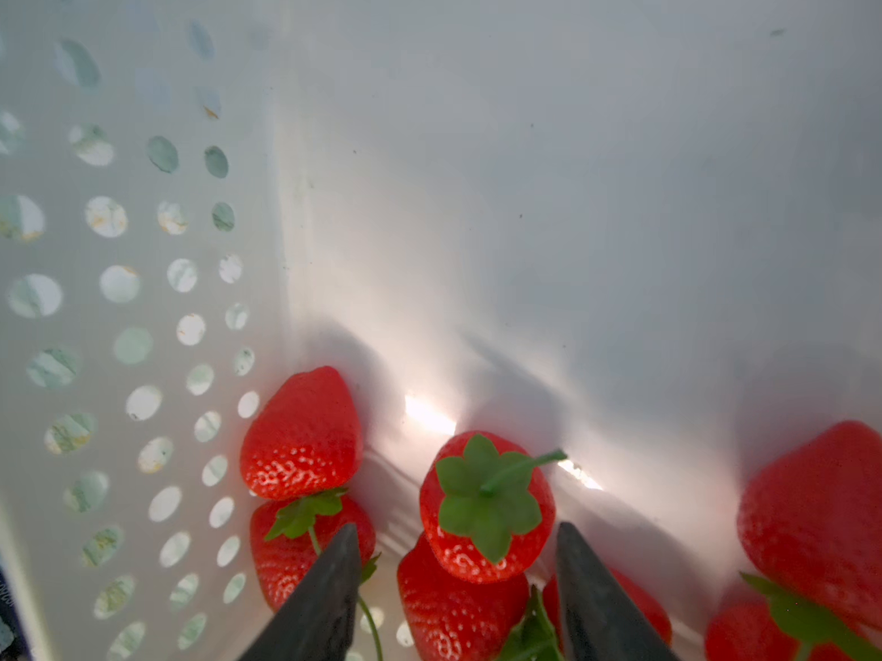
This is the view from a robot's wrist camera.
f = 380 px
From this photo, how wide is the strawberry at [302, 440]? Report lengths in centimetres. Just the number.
4.1
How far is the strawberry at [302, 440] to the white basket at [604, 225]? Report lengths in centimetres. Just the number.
11.5
